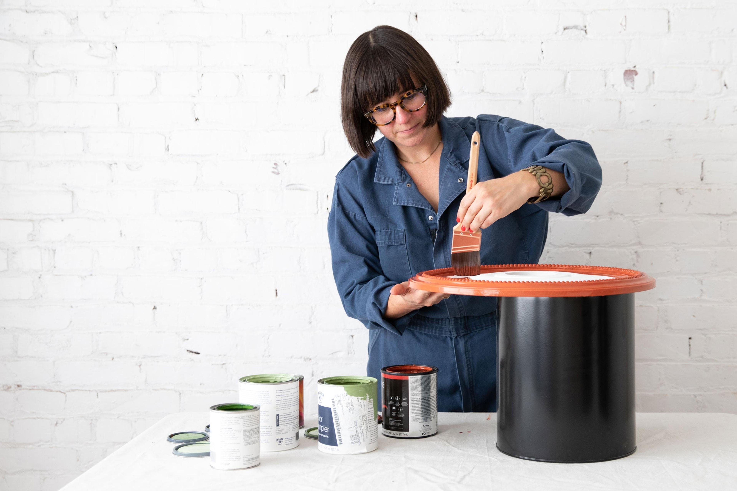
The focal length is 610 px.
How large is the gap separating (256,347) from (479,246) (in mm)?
1017

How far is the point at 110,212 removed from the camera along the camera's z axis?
1925mm

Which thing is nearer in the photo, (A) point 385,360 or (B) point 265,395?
(B) point 265,395

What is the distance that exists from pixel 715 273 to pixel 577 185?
947 mm

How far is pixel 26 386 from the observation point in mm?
1954

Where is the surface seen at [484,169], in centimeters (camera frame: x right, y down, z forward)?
(27, -18, 143)

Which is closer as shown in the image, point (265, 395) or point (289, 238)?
point (265, 395)

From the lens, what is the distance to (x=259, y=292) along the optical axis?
1921 millimetres

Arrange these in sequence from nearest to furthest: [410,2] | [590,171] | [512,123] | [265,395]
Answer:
[265,395] < [590,171] < [512,123] < [410,2]

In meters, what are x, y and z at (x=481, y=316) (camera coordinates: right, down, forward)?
(0.27, 0.17, 1.46)

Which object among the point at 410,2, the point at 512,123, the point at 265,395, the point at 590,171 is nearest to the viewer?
the point at 265,395

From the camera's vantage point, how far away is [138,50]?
1.90 metres

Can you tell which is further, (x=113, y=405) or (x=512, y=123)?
(x=113, y=405)

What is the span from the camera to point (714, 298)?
1.84 metres

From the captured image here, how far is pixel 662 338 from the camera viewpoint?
185 cm

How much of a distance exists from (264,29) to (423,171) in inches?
29.2

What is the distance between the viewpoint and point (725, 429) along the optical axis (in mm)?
1134

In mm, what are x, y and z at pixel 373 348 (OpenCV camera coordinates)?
(12, 266, 1577)

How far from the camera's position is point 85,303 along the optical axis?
1.94 m

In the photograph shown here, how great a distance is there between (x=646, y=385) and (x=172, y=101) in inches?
66.7

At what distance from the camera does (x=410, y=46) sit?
1358 millimetres

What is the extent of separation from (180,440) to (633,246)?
139cm

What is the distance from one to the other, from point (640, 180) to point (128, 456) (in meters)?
1.55
